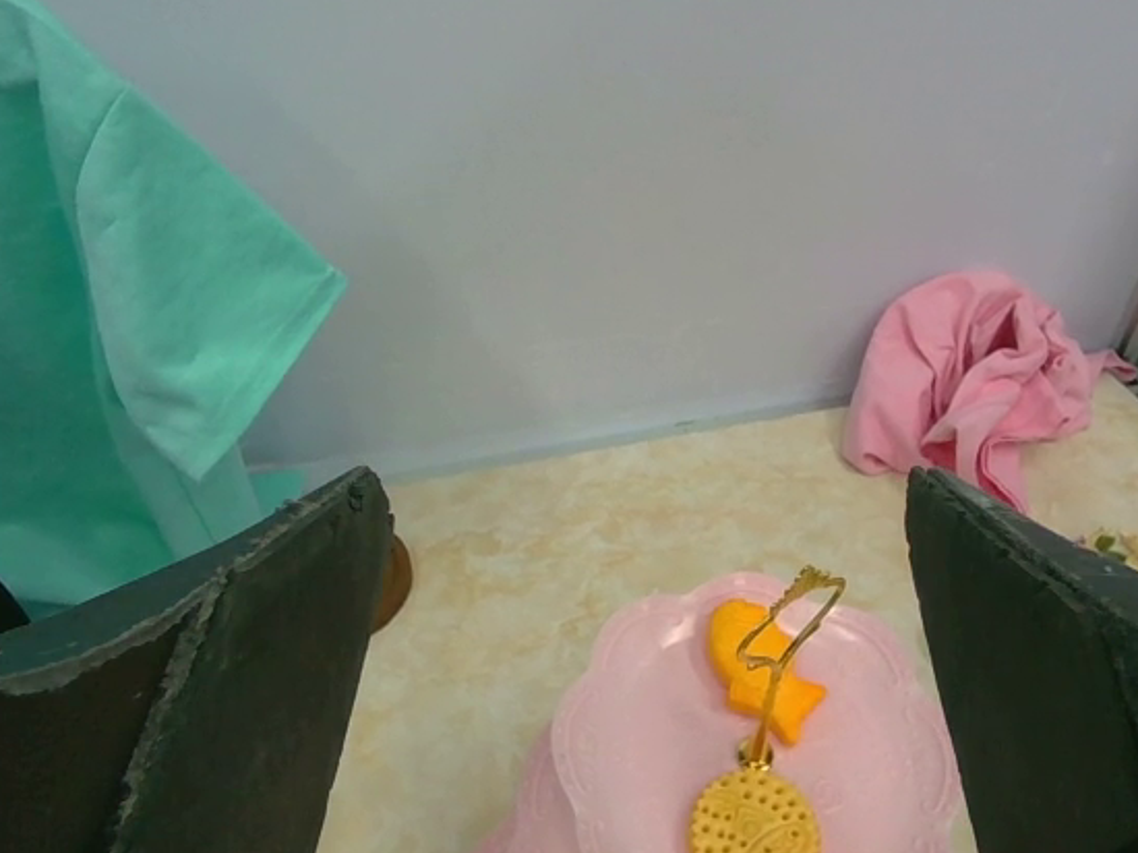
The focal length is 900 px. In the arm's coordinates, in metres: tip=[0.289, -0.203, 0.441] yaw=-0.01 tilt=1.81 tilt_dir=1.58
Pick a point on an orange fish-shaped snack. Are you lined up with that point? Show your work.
Orange fish-shaped snack: pixel (737, 613)
Where the gripper would land, going straight down: below the image
Error right in the image ≈ 0.048 m
Error up in the image ≈ 0.135 m
Image right, in the arm's axes = (cos(yaw), sin(yaw)) = (cos(-0.01), sin(-0.01)) = (1.000, -0.010)
Image up, in the arm's axes = (-sin(yaw), cos(yaw)) = (0.010, 1.000)
Move = error right · image right + error up · image up = 0.048 · (1.000, -0.010) + 0.135 · (0.010, 1.000) = (0.049, 0.135) m
Goal = tip + move = (0.289, -0.203) + (0.049, 0.135) = (0.338, -0.068) m
Length of the move = √(0.049² + 0.135²) = 0.144 m
Lined up (within 0.02 m)? 0.144 ≥ 0.02, so no
